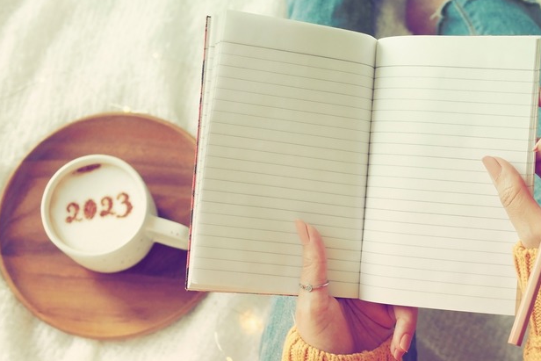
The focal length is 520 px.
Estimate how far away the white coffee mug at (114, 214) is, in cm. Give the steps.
Edge pixels: (43, 226), (187, 226)
Actual size ≈ 15.2 cm
Apparent size = 187 - 43 = 144 px
Depth = focal length * actual size / apparent size = 520 * 15.2 / 144 = 54.9 cm
